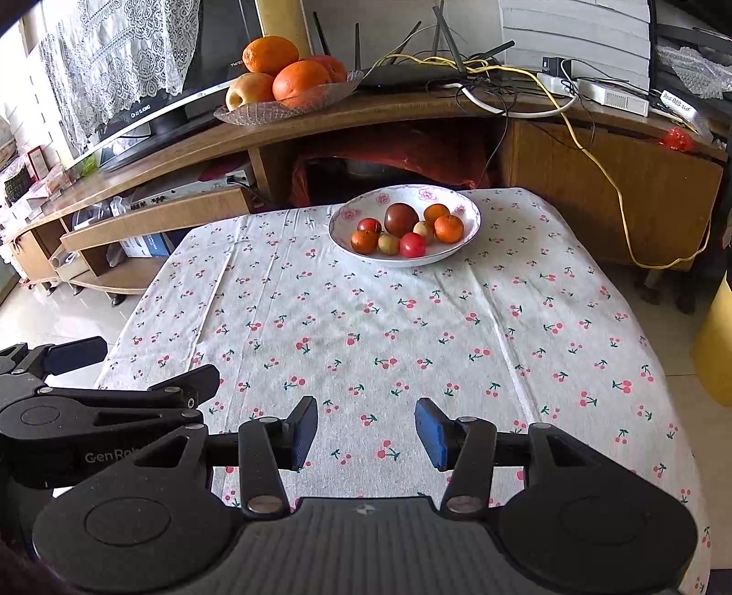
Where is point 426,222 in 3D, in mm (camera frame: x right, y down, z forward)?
(74, -111, 375)

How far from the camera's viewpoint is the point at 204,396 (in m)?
0.16

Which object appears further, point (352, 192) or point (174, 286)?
point (352, 192)

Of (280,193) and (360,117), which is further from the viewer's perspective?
(280,193)

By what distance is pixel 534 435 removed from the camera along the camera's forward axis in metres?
0.08

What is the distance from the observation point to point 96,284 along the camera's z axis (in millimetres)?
782

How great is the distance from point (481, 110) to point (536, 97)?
0.414ft

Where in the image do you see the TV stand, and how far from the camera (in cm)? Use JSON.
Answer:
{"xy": [366, 120], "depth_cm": 42.6}

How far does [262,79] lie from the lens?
403mm

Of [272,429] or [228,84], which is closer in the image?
[272,429]

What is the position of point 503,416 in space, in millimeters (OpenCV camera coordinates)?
(105, 72, 231)

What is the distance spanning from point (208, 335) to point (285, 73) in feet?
1.22

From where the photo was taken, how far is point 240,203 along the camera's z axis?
1.640 feet

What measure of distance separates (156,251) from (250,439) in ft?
2.89

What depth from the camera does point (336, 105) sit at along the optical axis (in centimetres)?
44.8

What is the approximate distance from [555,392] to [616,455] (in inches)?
2.92

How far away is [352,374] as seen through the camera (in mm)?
284

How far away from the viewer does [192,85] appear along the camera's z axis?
0.56m
